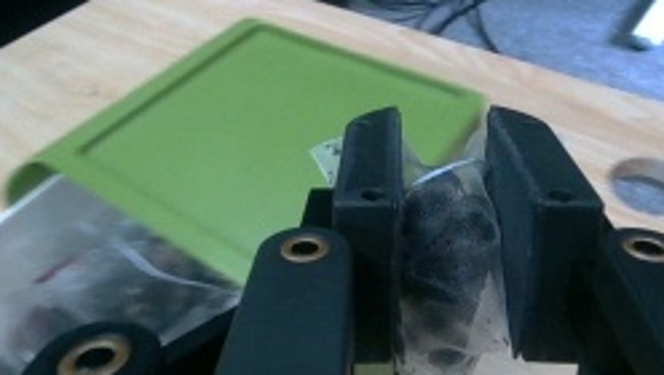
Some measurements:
Query: Nearer to camera: the surface at [638, 41], or the surface at [132, 279]?
Result: The surface at [132, 279]
Query: Please tell me whether the surface at [416, 81] or the surface at [633, 199] is farther from the camera.
Result: The surface at [633, 199]
Query: Compare the depth of the surface at [14, 140] and the surface at [277, 154]; which is closer to the camera?
Result: The surface at [277, 154]
Query: Give the depth of the surface at [279, 87] relative to the camera.
Result: 0.258 m
Query: How much is the distance from the surface at [638, 41] to the surface at [416, 81]?
Result: 1.377 m
Query: distance from the surface at [132, 279] to the surface at [14, 140]?
Result: 0.296 m
